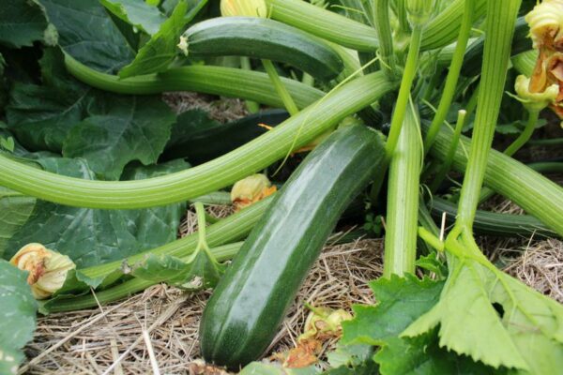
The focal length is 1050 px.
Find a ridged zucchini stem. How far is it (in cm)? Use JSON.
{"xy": [198, 83], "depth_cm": 111.4}
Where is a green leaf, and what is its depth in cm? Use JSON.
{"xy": [99, 223], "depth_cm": 103.4}
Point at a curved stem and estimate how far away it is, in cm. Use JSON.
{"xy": [404, 92], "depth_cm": 92.8}
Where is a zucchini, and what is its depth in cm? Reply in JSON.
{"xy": [286, 247], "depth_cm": 88.4}
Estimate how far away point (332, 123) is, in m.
0.986
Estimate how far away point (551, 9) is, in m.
0.856
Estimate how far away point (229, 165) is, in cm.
95.5
